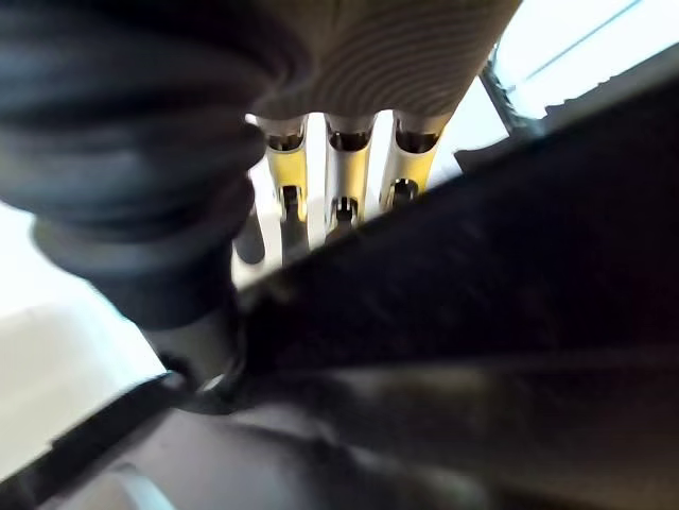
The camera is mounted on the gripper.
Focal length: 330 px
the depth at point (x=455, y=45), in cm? 7.0 cm
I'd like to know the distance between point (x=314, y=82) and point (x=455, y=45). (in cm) 3.0 cm
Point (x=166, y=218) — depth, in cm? 6.7 cm
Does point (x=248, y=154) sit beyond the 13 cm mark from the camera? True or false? False
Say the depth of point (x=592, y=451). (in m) 0.100 m
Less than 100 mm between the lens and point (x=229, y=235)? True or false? True
